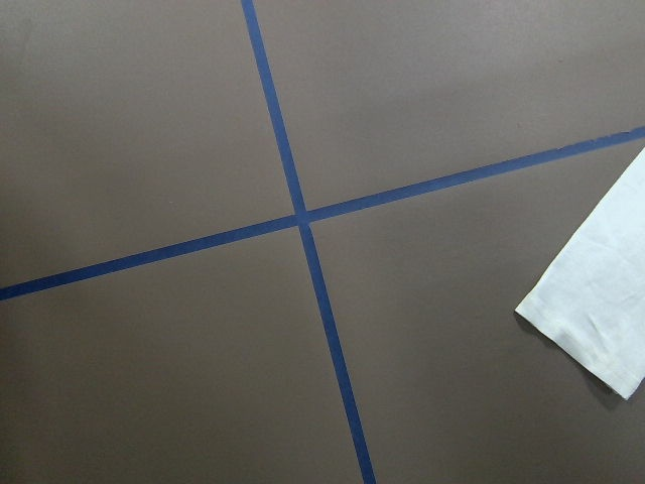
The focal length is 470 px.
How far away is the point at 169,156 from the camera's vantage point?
0.404 metres

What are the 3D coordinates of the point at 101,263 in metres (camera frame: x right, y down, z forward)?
(-0.188, 0.016, 0.398)

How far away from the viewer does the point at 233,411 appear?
0.393 m

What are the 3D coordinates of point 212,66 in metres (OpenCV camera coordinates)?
(-0.097, -0.156, 0.410)

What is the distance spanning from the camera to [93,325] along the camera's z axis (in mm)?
395

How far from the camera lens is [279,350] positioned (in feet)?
1.300

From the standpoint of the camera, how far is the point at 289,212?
404 millimetres

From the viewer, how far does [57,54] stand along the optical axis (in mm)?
408

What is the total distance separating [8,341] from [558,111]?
20.20 inches

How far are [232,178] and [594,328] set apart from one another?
335 mm

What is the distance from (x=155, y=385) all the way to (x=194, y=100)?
0.246 m

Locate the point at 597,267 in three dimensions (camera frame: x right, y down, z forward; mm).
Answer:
(237, 20, 404)

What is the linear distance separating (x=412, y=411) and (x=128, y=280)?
0.265 metres

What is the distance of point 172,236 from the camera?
1.314ft

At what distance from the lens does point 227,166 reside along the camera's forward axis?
405 millimetres

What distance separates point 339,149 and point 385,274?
0.379ft

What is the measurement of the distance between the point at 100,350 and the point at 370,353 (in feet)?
0.746

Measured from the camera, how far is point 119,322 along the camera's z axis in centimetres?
39.6
